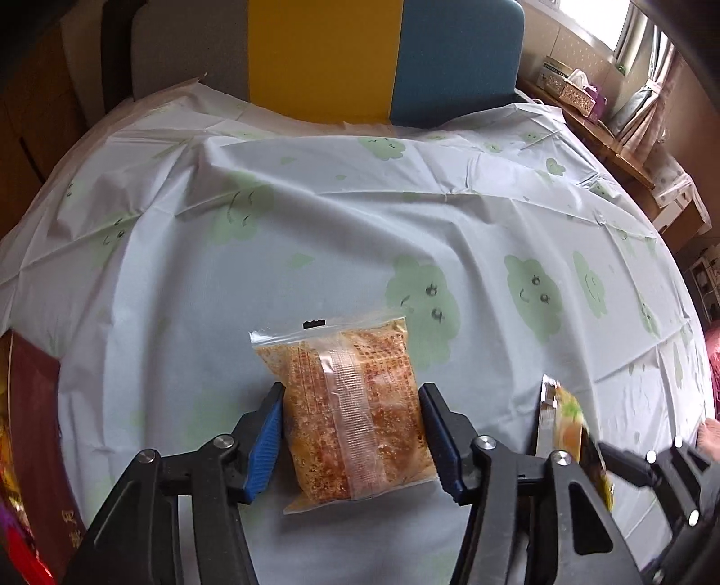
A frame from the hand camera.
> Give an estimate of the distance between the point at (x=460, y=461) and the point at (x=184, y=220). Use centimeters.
21.5 cm
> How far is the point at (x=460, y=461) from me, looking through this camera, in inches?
2.7 in
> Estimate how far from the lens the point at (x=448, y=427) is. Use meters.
0.083 m
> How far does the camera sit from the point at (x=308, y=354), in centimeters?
10.6 cm
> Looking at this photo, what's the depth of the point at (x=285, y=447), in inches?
4.5 in
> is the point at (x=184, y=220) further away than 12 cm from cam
Yep
